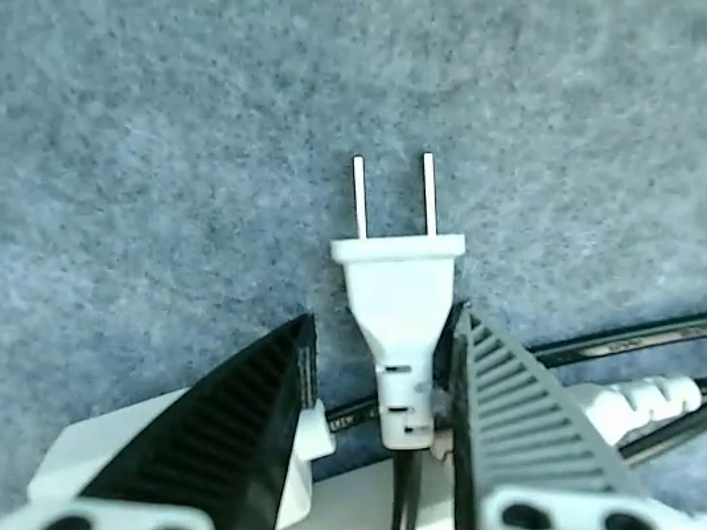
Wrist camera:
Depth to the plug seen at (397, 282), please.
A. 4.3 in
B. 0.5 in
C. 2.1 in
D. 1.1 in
A.
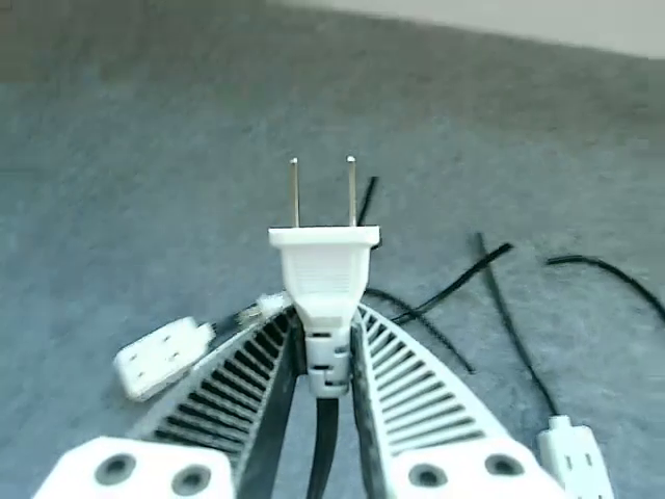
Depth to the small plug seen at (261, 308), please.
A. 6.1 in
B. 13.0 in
B.
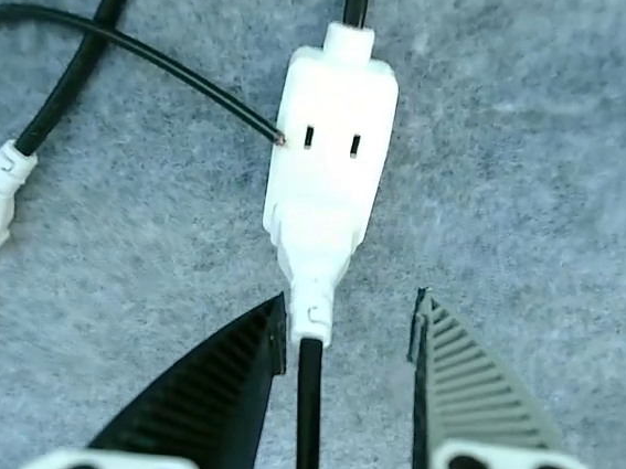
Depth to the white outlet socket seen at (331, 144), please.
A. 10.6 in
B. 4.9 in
B.
